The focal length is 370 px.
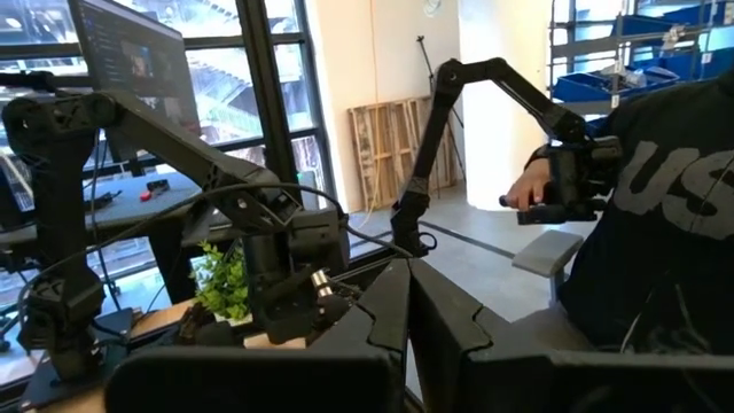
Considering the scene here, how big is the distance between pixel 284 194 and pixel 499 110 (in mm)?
3044

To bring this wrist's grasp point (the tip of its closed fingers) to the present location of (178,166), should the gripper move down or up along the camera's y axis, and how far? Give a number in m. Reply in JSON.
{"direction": "up", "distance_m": 0.070}

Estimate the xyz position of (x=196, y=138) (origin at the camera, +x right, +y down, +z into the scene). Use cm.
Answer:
(-21.3, -8.8, 45.2)

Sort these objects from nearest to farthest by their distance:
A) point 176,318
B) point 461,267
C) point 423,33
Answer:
point 176,318 → point 461,267 → point 423,33

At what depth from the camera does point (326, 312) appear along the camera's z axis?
17.46 inches

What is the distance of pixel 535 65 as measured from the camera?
9.930 ft

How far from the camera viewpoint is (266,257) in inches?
17.71

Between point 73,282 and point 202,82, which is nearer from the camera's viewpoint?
point 73,282

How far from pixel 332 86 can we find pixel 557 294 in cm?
303.0

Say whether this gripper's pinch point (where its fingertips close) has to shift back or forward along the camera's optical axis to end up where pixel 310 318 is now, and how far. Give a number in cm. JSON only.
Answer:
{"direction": "forward", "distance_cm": 32.1}

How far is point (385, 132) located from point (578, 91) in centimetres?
172.2

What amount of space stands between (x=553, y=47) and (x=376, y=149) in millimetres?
1905

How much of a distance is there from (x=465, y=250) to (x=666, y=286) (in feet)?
7.296

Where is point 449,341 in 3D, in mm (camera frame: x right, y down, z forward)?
(14, 23, 66)

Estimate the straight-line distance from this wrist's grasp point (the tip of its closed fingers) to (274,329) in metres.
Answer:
0.361

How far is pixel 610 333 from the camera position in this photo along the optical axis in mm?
669

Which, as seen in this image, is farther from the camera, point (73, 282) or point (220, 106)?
point (220, 106)

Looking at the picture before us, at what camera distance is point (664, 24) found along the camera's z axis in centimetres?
328.9

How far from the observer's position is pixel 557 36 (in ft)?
11.425

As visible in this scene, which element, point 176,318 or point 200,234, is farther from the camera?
point 200,234

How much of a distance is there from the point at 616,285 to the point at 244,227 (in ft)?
2.135

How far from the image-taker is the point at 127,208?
3.140ft

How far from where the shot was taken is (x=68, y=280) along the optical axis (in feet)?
1.635

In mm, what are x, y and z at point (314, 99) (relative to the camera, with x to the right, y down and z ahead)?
(-532, -1060, 3549)

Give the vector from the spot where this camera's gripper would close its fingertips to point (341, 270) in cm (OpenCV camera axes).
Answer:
(-4.6, 5.5, 34.9)

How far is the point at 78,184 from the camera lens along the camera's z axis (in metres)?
0.467

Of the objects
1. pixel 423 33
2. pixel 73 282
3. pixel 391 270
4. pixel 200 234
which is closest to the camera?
pixel 391 270
